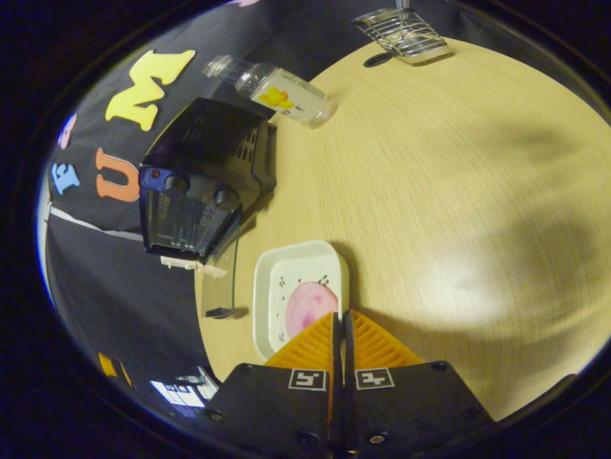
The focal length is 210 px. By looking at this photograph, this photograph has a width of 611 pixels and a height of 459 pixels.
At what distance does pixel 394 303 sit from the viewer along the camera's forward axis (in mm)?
128

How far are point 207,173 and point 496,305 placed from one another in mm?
311

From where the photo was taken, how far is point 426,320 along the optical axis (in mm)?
105

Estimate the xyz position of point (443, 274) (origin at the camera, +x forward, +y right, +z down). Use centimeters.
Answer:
(10.6, 8.7, 3.3)

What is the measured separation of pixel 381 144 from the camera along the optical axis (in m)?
0.169

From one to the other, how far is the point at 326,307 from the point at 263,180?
0.208 metres

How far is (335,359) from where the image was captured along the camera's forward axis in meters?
0.083

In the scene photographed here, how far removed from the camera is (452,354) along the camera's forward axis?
8.1cm

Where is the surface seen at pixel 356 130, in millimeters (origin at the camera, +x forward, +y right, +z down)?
(199, 52, -126)

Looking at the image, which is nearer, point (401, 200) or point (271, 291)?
point (401, 200)

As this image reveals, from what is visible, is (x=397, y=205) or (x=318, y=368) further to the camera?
(x=397, y=205)

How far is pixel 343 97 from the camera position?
0.234 m

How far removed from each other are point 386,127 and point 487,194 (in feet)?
0.406

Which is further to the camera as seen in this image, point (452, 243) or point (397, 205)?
point (397, 205)

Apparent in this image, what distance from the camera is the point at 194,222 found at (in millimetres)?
406

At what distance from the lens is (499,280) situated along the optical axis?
76 millimetres

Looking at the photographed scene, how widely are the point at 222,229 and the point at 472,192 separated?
0.378 meters

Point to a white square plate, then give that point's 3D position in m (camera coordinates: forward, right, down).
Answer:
[267,287], at (0.232, -0.047, 0.076)

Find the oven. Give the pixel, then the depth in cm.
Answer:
(203, 185), 23.6 cm
